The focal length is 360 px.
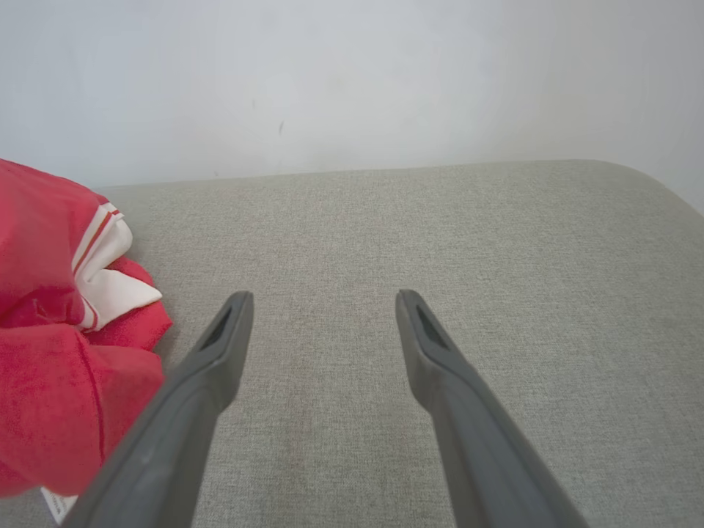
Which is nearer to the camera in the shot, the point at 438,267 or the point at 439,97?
the point at 438,267

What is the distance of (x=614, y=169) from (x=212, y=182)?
444 mm

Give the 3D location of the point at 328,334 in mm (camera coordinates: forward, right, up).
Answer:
(227, -15, -45)

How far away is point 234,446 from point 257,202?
0.752 ft

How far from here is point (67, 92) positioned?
1.511 ft

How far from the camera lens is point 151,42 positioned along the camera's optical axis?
1.395ft

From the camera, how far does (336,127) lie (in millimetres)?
502

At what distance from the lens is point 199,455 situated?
68 mm

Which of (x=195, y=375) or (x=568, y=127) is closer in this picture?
(x=195, y=375)

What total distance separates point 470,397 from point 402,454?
0.124 m

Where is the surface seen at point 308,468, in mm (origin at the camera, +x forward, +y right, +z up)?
(175, -22, -101)

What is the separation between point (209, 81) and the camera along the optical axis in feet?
1.502

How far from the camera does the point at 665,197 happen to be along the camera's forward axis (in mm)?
350

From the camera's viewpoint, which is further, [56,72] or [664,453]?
[56,72]

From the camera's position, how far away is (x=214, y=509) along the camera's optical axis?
16.4 centimetres

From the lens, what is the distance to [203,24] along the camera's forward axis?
41.4 cm

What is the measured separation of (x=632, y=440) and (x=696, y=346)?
0.090 m

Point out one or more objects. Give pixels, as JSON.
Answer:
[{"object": "garment", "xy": [0, 338]}]
